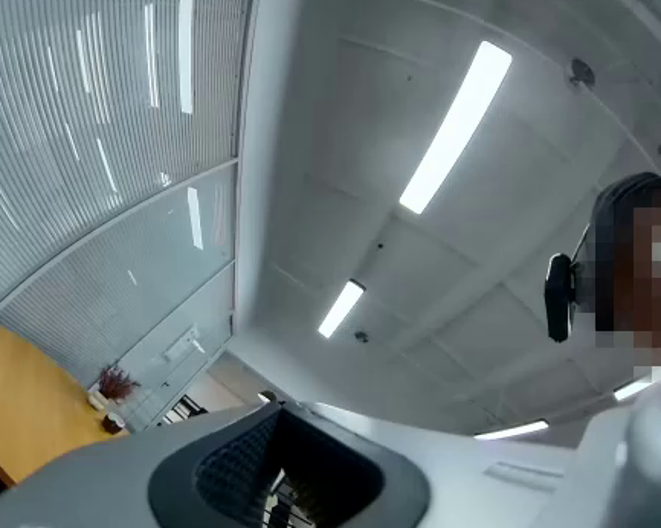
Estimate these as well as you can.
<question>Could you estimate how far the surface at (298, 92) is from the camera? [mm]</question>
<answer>1838 millimeters</answer>
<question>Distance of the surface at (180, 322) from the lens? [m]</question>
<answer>1.939 meters</answer>
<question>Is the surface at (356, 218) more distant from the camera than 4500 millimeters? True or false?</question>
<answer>False</answer>
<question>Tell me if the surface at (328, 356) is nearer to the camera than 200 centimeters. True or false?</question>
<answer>False</answer>
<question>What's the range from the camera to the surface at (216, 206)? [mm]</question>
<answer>1641 millimeters</answer>
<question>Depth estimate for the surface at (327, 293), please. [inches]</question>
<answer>155.0 inches</answer>
